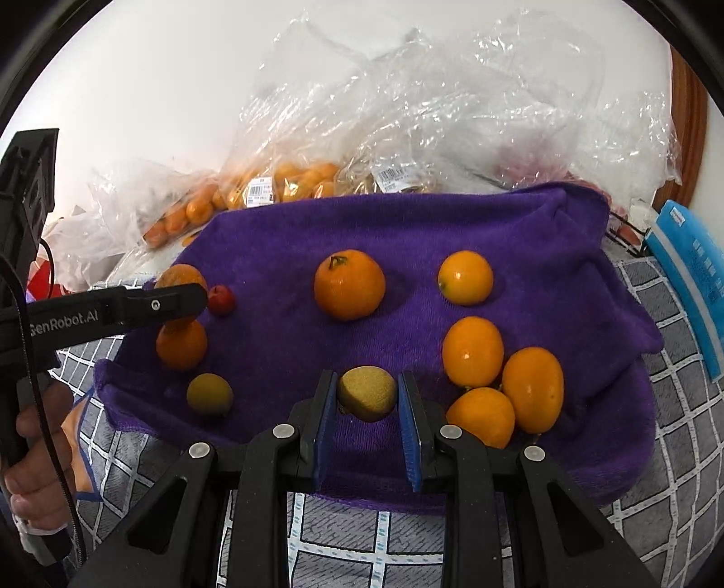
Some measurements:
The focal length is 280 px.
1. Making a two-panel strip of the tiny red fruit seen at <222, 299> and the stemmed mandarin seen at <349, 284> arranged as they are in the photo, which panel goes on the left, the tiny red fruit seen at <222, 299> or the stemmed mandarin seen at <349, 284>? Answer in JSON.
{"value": "the tiny red fruit"}
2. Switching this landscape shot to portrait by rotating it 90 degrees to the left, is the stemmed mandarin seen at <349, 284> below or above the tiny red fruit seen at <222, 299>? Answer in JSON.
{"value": "above"}
